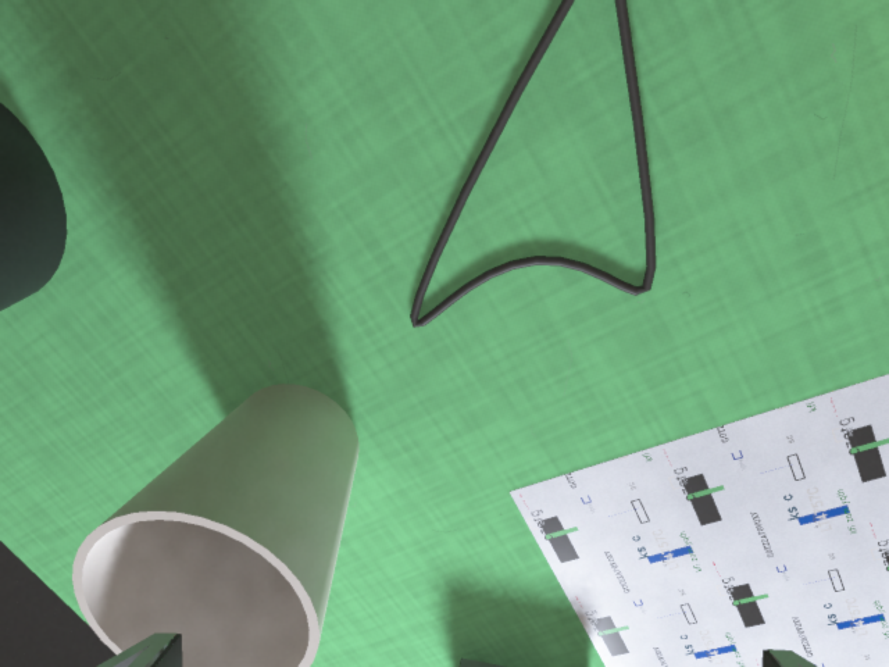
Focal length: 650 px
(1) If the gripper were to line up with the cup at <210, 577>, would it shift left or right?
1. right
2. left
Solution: 2
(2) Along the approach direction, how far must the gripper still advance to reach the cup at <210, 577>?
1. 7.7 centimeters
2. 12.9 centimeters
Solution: 2
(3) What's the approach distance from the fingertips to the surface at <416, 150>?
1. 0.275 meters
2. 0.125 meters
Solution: 2
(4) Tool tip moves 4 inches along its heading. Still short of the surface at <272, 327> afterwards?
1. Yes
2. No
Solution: 1
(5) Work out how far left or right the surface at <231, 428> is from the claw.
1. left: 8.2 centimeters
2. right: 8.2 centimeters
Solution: 1
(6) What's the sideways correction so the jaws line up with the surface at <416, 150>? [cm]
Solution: Left: 1.8 centimeters
